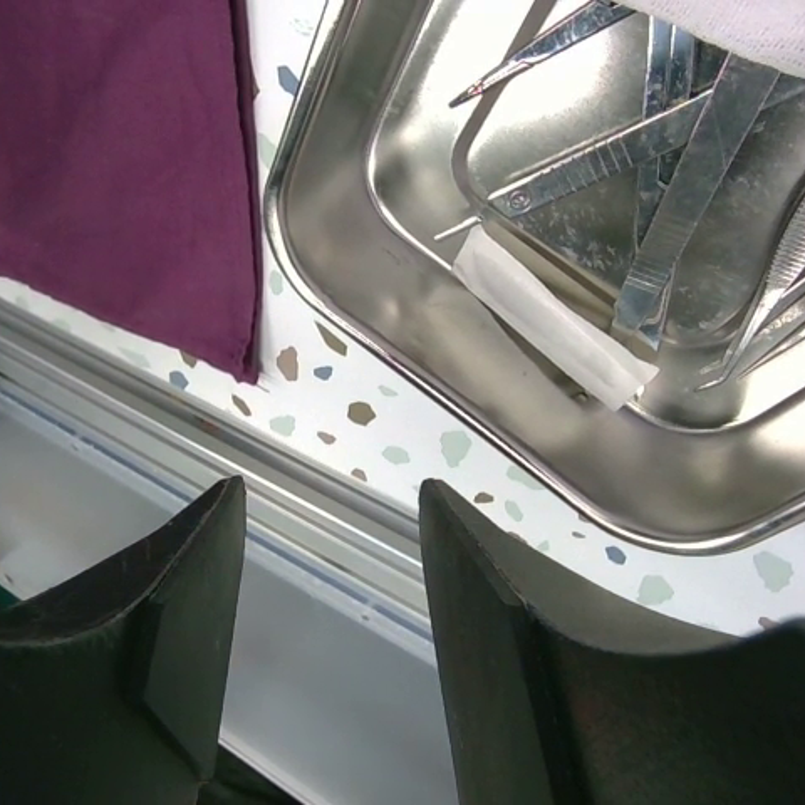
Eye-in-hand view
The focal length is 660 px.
How should I move, left or right, to get my gripper in line with the cloth at (94, 121)?
Left.
Tell me how much farther the gripper must advance to line up with the cloth at (94, 121). Roughly is fine.
About 175 mm.
